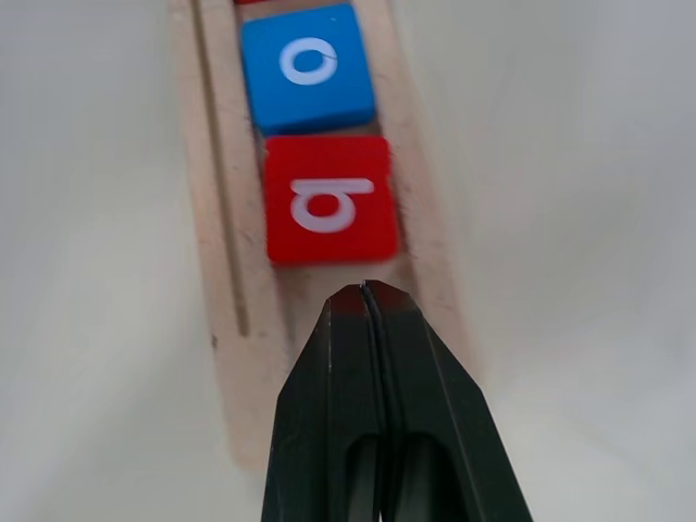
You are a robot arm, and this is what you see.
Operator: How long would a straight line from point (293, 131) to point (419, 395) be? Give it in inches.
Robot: 2.9 in
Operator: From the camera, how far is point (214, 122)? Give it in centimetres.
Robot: 11.0 cm
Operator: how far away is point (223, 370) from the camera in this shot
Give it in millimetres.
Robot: 98 mm
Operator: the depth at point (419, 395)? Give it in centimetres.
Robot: 6.1 cm
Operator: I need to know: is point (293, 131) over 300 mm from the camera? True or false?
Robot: false
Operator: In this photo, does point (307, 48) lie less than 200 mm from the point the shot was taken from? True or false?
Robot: true
